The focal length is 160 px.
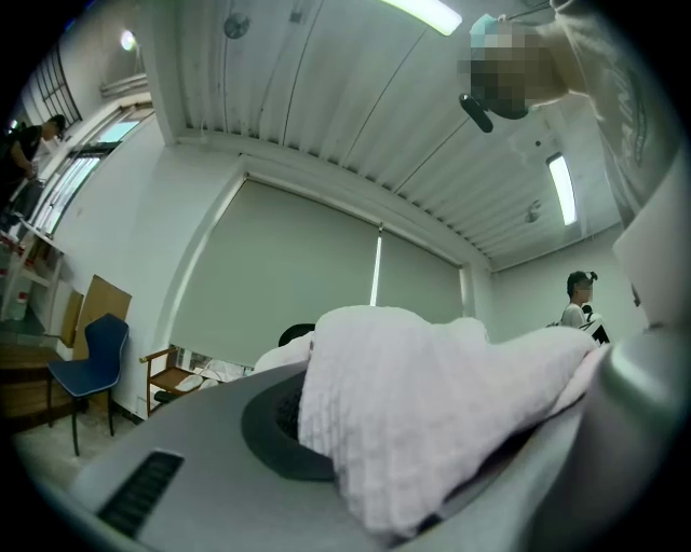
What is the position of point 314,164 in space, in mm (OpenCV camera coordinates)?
(-354, -1286, 1618)

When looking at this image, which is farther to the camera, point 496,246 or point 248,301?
point 496,246

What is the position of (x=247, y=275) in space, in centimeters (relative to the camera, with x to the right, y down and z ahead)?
(-87.4, -1.8, 132.8)

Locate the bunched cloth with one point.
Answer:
[433, 400]

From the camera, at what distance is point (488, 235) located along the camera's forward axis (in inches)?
87.95

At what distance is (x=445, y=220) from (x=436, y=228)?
0.208 metres

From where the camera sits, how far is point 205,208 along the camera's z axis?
111.5 centimetres

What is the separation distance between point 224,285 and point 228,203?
34.67 inches

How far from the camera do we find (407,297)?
1973mm

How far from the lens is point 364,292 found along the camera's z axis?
174.9 centimetres

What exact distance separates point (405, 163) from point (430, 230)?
3.352ft

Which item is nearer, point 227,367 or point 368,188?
point 227,367

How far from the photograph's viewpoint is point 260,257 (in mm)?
1417

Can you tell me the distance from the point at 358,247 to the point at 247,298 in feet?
4.210

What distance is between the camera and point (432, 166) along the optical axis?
150.2 centimetres

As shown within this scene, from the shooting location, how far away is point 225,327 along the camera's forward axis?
1137 mm

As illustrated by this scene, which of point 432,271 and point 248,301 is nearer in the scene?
point 248,301

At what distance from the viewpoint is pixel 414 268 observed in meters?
2.159
